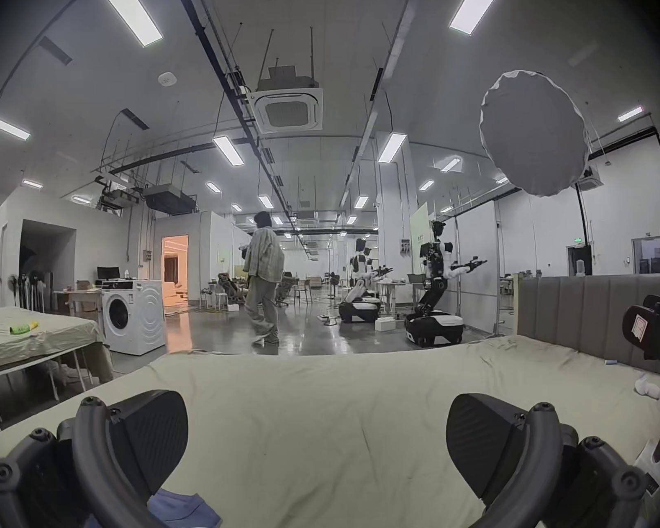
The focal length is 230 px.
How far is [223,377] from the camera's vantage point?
28.46 inches

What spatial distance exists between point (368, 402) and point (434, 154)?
27.416ft

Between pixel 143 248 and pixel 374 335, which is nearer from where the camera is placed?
pixel 374 335

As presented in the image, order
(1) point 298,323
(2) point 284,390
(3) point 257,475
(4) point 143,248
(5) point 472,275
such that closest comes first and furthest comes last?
(3) point 257,475 < (2) point 284,390 < (5) point 472,275 < (1) point 298,323 < (4) point 143,248

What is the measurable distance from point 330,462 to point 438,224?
297.8 centimetres

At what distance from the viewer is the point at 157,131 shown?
4857mm

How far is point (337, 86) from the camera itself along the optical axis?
176.92 inches

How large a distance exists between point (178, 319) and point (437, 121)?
8454 millimetres

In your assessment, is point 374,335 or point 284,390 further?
point 374,335

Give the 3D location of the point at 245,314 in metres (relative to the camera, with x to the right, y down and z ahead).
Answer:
(-2.073, 1.227, 5.340)

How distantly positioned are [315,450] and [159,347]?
2.845m

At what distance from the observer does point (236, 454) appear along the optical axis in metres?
0.336

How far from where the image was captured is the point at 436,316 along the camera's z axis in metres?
2.557

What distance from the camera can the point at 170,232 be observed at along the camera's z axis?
6615 millimetres

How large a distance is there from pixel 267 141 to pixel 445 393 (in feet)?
25.286

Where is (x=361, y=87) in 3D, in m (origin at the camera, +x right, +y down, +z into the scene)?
(0.796, -4.208, 4.522)

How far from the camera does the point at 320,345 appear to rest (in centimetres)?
292.5

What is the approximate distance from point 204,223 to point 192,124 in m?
3.147

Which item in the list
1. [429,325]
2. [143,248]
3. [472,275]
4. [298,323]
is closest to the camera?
[429,325]

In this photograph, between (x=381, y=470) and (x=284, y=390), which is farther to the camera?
(x=284, y=390)

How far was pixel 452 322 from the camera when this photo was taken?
2.491m

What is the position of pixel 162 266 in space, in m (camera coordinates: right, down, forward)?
(-5.628, -0.031, 6.495)

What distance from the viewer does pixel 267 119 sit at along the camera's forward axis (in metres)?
3.130
